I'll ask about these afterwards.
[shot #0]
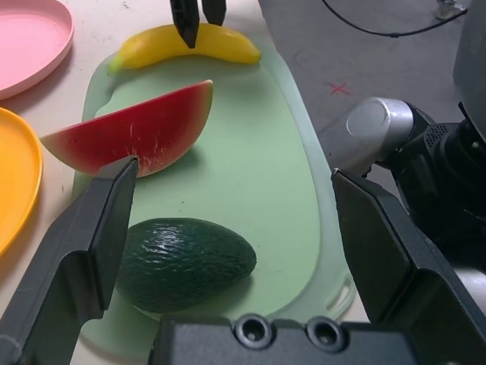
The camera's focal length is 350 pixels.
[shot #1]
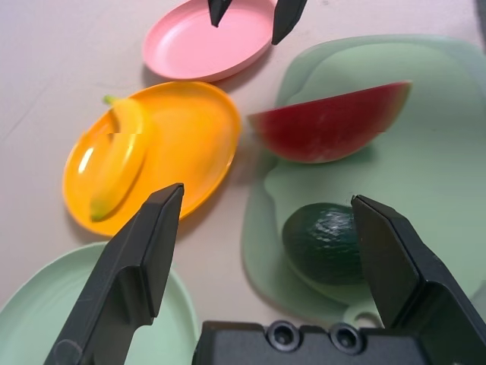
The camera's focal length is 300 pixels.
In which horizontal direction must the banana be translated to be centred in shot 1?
Right

